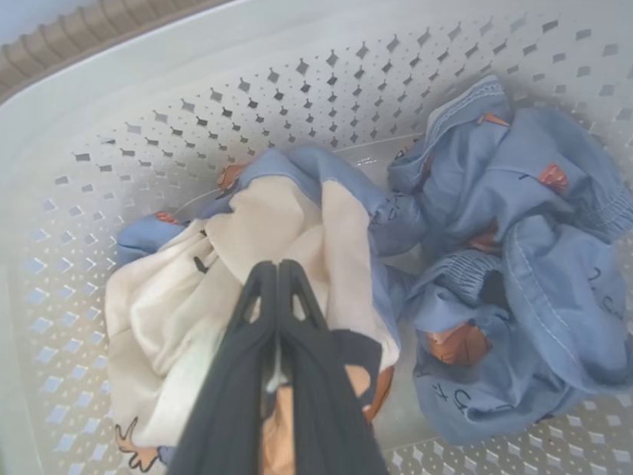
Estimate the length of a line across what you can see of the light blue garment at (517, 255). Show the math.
Physical size ≈ 14.6 cm
Edges: (501, 85), (534, 421)
Size in pixels = √((534 − 501)² + (421 − 85)²) = 338 px
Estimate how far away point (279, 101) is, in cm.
17.5
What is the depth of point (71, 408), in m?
0.166
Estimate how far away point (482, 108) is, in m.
0.169
